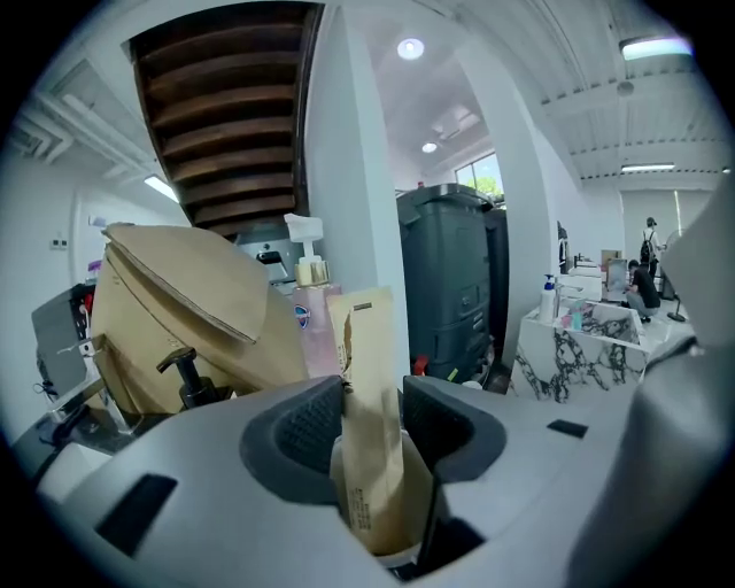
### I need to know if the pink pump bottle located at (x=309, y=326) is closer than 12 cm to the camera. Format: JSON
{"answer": false}

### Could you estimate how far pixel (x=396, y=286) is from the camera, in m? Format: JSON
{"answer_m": 0.534}

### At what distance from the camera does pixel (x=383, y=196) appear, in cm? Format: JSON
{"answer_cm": 48.1}

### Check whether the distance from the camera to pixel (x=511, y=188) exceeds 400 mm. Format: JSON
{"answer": true}

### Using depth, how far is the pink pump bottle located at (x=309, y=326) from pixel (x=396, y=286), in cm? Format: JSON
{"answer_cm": 38.5}

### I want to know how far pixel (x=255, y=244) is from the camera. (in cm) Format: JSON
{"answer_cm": 97.5}

